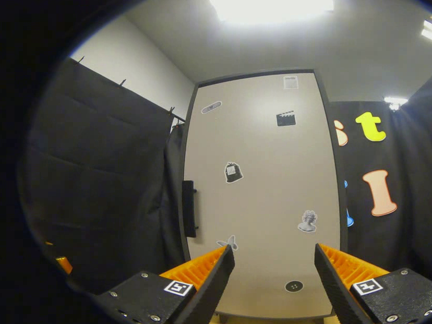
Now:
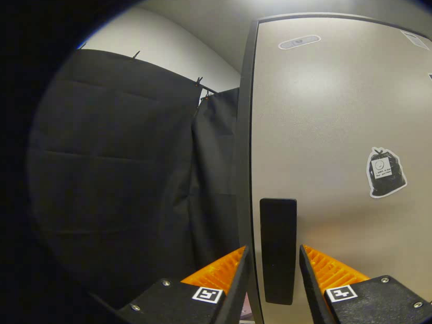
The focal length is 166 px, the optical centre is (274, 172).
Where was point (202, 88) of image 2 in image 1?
[174, 117]
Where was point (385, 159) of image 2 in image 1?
[232, 167]
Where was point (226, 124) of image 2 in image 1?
hidden
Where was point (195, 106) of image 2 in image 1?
[168, 133]
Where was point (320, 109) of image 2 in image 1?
[210, 148]
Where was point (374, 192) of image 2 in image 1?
[227, 182]
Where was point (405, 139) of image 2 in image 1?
[246, 157]
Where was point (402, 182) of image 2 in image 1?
[241, 178]
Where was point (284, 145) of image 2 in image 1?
[195, 164]
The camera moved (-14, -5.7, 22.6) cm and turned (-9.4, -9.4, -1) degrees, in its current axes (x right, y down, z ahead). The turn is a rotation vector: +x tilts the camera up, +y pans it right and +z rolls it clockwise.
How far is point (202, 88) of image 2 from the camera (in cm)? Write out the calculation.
Same point in image 1: (174, 117)
Lens distortion: too large to triangulate
Depth by eye ≈ 103.8 cm
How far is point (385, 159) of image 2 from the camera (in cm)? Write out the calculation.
Same point in image 1: (232, 167)
Lens distortion: too large to triangulate
Depth by eye ≈ 13.7 cm
